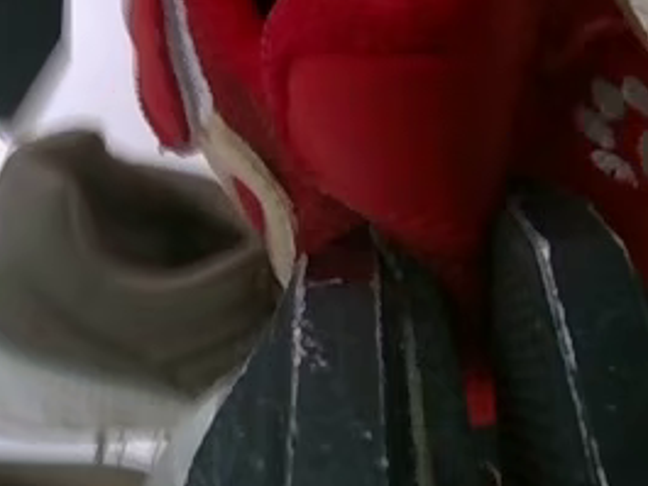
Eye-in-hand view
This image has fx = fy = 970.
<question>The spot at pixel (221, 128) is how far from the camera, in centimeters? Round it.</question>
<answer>9 centimeters</answer>
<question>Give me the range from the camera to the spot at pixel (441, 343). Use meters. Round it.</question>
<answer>0.07 meters</answer>
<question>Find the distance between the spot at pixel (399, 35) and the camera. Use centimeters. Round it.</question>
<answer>7 centimeters</answer>
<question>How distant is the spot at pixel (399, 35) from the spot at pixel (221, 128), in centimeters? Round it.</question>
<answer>3 centimeters</answer>
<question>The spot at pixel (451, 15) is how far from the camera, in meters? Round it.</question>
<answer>0.07 meters</answer>
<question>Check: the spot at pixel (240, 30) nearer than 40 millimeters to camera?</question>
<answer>No</answer>
